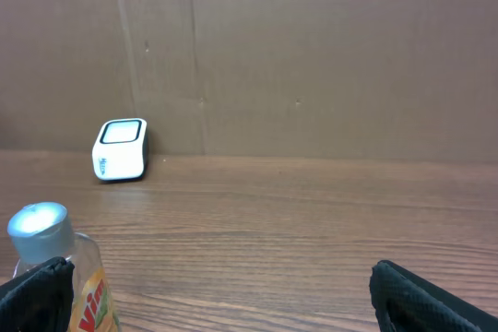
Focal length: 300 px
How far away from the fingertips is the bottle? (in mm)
128

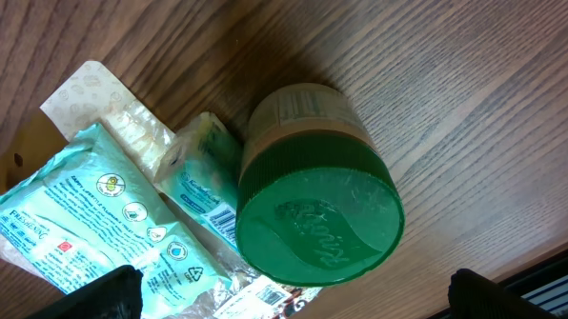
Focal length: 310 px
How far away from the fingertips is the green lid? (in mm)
28

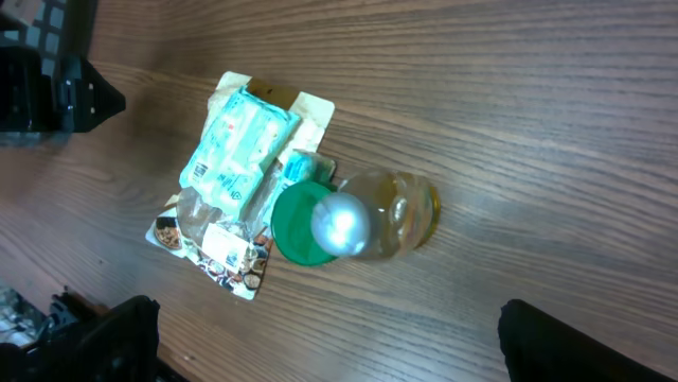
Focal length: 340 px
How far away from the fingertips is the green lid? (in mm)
176

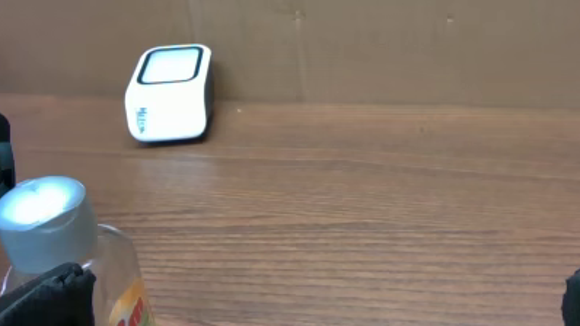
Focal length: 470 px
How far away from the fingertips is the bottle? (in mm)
125

